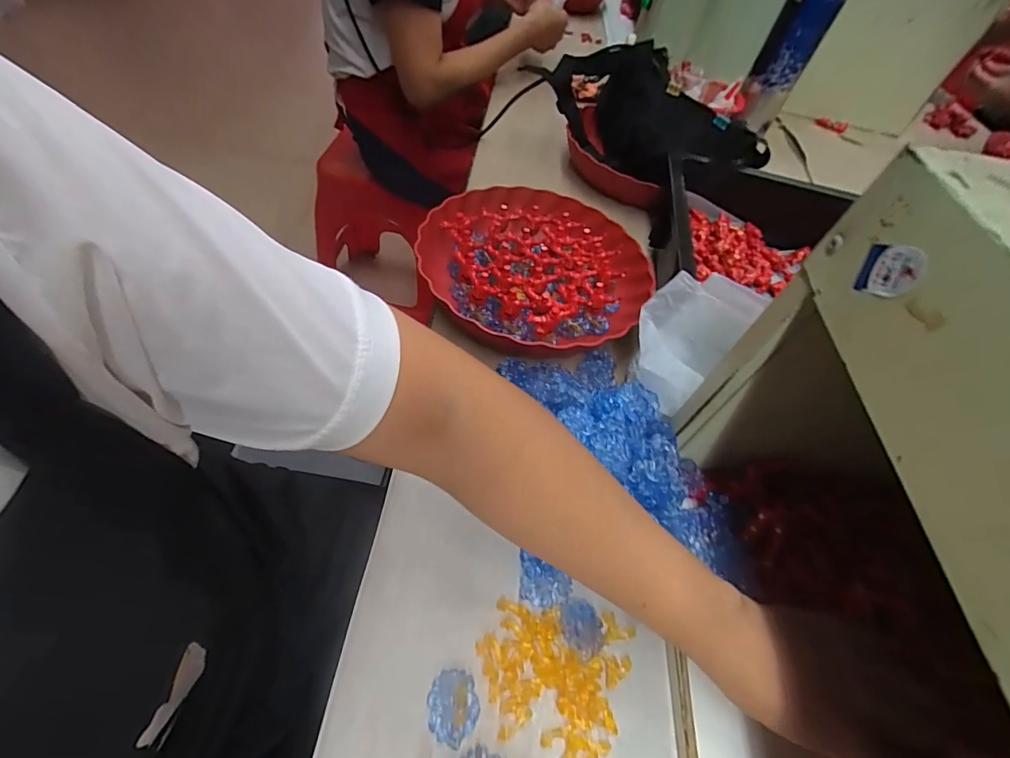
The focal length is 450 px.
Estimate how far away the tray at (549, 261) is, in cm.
48.9
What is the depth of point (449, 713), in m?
0.272
